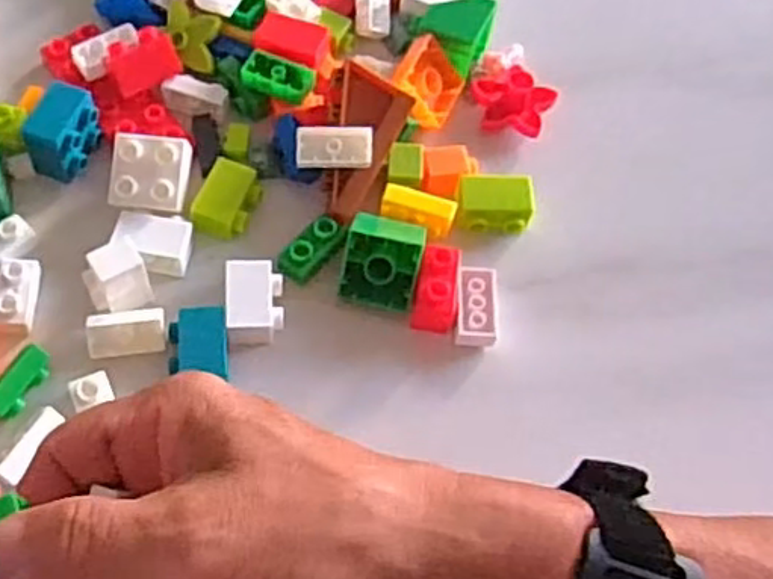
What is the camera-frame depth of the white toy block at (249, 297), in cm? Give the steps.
Edges: (253, 260), (253, 345)
Physical size across the view ≈ 3.6 cm
Size in pixels = 345 − 260 = 85 px
Focal length ≈ 920 px
Distance from the camera = focal length × physical size ÷ size in pixels = 920 × 3.6 ÷ 85 = 39.0 cm
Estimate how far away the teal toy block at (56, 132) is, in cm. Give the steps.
Edges: (61, 82), (61, 182)
Physical size across the view ≈ 4.5 cm
Size in pixels = 182 − 82 = 100 px
Distance from the camera = focal length × physical size ÷ size in pixels = 920 × 4.5 ÷ 100 = 41.4 cm
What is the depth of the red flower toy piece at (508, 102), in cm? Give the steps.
Edges: (470, 93), (557, 93)
Physical size across the view ≈ 4.1 cm
Size in pixels = 557 − 470 = 87 px
Distance from the camera = focal length × physical size ÷ size in pixels = 920 × 4.1 ÷ 87 = 43.4 cm
